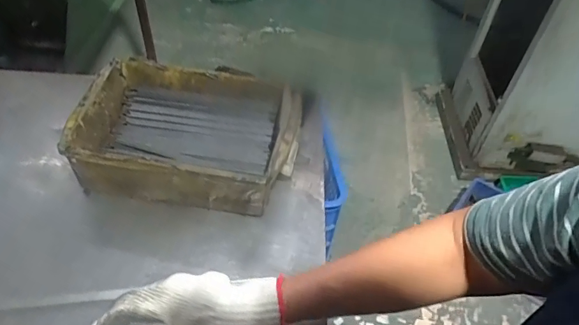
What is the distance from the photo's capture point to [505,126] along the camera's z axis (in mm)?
1280

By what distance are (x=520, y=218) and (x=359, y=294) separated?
0.496 feet

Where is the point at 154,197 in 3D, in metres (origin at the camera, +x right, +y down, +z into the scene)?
(-0.158, 0.041, 0.517)

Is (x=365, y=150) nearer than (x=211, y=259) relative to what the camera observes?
No

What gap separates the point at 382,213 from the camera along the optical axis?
1406 mm

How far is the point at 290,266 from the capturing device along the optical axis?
493 mm

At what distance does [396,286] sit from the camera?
399 millimetres

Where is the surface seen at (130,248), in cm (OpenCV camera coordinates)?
(-17.5, 9.5, 48.4)

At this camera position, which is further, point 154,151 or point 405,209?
point 405,209

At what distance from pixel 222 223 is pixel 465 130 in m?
1.257

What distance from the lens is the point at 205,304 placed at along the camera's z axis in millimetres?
372

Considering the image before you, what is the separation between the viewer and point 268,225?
0.521 m

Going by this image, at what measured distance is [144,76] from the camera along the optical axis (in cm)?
60.3

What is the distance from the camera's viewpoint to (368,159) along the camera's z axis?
1543mm

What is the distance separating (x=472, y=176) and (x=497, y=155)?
10.3 cm

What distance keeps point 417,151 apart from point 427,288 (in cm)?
129.4

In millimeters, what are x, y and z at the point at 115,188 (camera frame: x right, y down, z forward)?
(-200, 30, 505)

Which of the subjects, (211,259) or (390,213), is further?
(390,213)

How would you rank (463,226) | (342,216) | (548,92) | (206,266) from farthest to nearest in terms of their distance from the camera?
1. (342,216)
2. (548,92)
3. (206,266)
4. (463,226)

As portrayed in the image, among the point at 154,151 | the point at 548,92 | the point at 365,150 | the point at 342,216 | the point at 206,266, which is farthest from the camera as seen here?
the point at 365,150

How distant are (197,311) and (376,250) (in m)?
0.166

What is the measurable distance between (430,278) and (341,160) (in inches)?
42.89

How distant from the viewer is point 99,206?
1.665 ft
